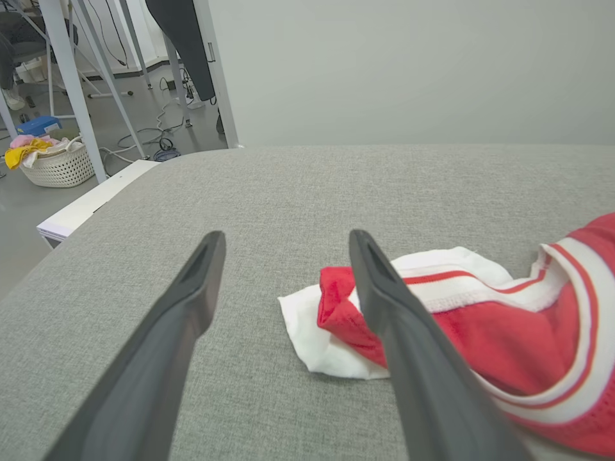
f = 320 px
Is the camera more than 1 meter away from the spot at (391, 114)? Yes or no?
No

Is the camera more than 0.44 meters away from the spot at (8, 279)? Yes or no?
Yes

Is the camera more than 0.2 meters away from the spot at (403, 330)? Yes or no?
No

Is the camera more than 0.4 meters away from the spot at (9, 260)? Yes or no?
Yes

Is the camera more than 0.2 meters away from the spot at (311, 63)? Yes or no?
Yes

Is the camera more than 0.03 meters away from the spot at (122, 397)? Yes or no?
Yes

